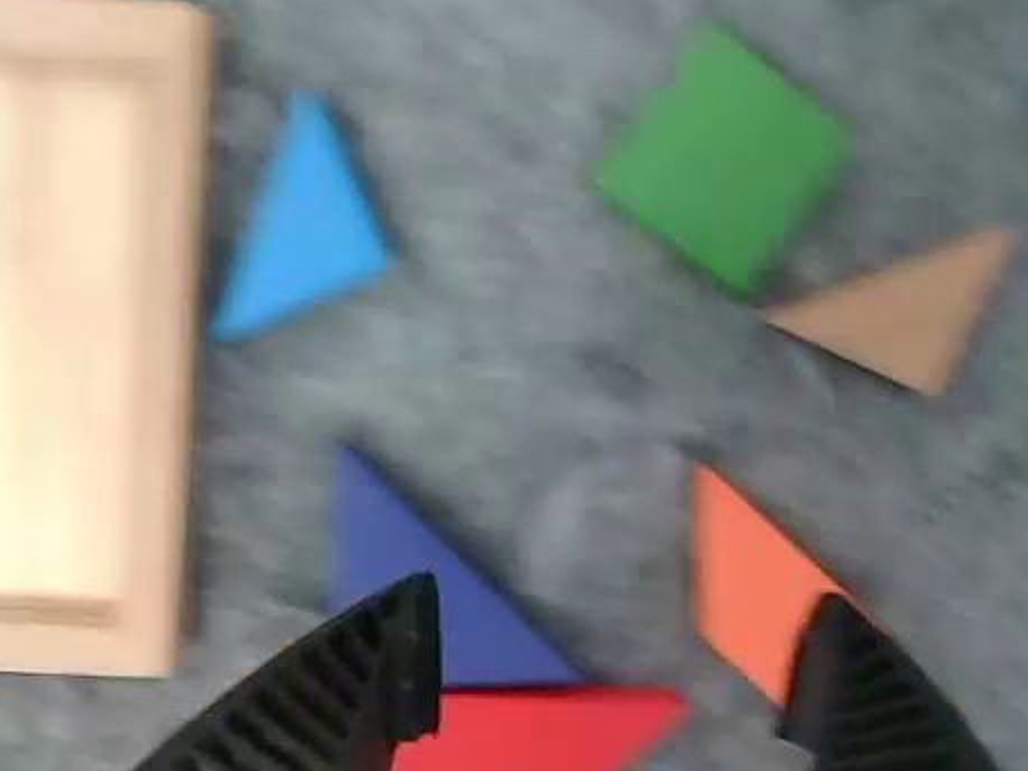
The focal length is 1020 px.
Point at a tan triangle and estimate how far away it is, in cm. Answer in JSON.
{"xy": [904, 310], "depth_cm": 20.1}
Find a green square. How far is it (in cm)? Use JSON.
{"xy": [721, 152], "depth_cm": 19.1}
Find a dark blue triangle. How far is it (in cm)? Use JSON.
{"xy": [475, 636], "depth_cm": 20.1}
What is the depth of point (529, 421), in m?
0.204
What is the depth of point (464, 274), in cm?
20.0
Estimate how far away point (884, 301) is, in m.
0.200
